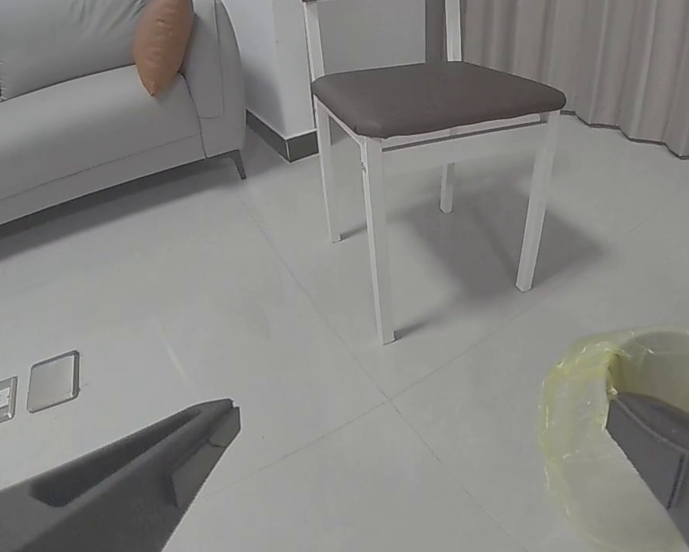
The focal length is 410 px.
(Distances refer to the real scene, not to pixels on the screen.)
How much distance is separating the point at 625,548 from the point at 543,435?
0.516 feet

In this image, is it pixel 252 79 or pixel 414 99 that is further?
pixel 252 79

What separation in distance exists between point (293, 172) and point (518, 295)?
0.90m

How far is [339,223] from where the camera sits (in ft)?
3.72

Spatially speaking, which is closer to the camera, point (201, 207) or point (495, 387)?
point (495, 387)

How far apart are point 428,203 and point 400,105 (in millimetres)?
636

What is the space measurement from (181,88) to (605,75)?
1.66 m

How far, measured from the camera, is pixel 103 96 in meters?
1.05

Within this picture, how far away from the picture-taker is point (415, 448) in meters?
0.63

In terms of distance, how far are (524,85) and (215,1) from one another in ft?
3.12

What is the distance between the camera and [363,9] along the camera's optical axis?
1.94 meters

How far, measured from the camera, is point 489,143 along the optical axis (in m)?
0.59

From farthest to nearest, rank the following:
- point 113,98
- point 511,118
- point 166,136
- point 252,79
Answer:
point 252,79, point 166,136, point 113,98, point 511,118

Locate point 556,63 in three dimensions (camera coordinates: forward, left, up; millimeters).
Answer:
(1549, -973, 968)

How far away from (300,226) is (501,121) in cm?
68.8

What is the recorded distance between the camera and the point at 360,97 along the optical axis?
607mm

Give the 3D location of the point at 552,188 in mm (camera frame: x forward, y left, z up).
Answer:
(1169, -661, 267)

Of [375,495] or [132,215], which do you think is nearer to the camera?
[375,495]

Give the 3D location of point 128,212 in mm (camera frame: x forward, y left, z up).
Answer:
(1308, 734, 193)

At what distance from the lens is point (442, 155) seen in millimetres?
581

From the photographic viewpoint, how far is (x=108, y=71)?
1.26 metres

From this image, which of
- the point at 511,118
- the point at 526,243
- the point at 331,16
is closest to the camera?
the point at 511,118

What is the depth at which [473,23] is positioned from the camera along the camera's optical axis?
6.129ft
